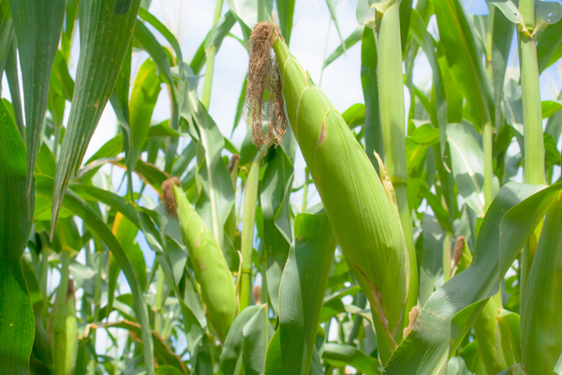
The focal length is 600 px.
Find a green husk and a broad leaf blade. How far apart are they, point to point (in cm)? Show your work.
Green husk: pixel (347, 192), depth ≈ 45.4 cm
Broad leaf blade: pixel (472, 278), depth ≈ 45.8 cm
Offset across the image ≈ 11.7 cm
Depth offset = 45.8 − 45.4 = 0.4 cm
Straight-line distance = √(offset across the image² + depth offset²) = √(11.7² + 0.4²) = 11.7 cm
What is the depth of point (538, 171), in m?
0.507
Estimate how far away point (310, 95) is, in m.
0.478
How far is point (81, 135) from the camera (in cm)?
40.6
